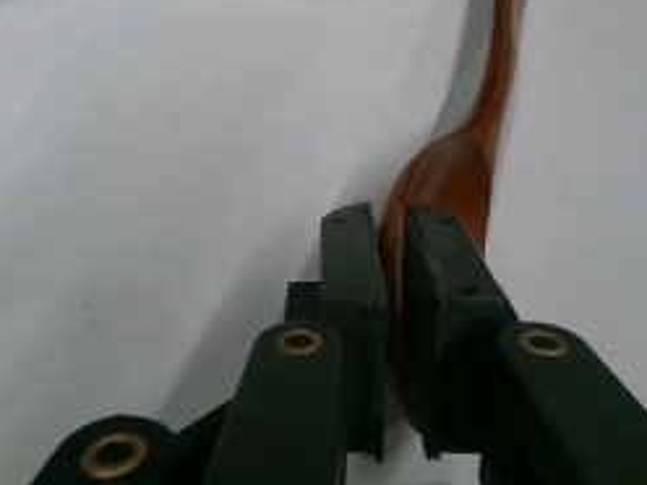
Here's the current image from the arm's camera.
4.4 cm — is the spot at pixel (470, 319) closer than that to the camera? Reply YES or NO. NO.
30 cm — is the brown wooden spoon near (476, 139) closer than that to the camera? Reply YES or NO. YES.
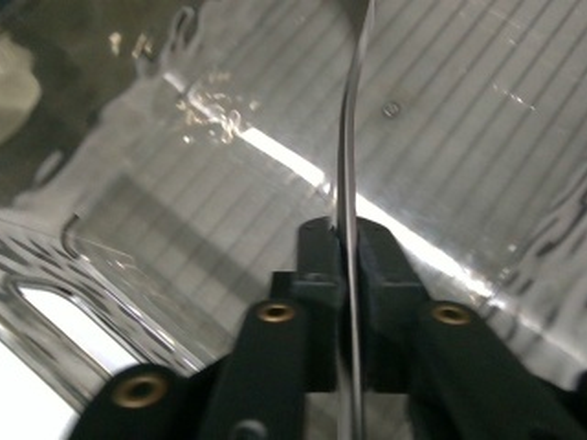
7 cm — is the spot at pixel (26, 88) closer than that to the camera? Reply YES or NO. NO.
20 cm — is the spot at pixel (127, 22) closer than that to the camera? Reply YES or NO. YES.
